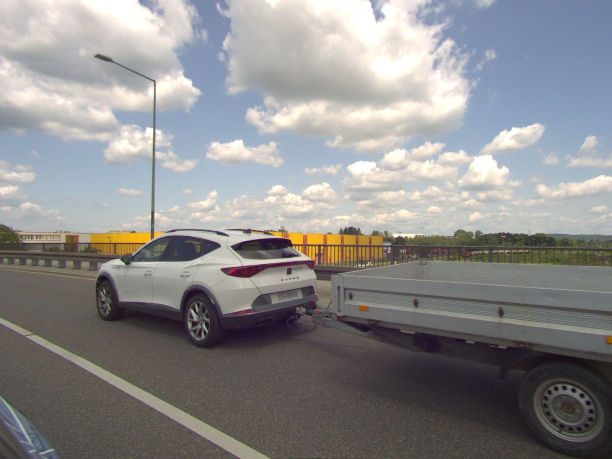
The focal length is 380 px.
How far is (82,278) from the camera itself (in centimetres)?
1353

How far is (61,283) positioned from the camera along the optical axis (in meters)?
12.3

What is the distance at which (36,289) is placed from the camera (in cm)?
1095

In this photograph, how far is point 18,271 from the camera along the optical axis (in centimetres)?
1681

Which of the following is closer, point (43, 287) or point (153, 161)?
point (43, 287)

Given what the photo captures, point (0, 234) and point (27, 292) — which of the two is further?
point (0, 234)

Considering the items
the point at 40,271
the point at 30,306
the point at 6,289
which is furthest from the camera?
the point at 40,271

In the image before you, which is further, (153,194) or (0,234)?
(0,234)

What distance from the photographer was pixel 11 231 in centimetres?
7227

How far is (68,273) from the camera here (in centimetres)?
1472

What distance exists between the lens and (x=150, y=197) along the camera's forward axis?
58.8 ft

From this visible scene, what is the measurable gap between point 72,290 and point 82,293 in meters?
0.88

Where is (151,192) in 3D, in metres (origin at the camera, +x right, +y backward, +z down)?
(-7.18, -17.98, -1.65)

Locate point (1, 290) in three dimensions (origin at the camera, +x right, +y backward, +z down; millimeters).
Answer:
(-8340, -10772, 1634)

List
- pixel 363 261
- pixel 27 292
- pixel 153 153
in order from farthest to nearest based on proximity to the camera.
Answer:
pixel 153 153 → pixel 27 292 → pixel 363 261

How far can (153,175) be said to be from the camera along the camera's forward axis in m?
18.0

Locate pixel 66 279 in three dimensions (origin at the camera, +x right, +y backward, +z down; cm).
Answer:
(-824, -1346, 166)

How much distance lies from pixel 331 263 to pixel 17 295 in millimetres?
9533

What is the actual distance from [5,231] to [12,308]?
77.3 m

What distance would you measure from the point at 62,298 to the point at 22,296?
136 centimetres

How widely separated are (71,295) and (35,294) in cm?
119

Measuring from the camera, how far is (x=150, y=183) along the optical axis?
17.9 meters

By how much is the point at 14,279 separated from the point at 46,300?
6733mm
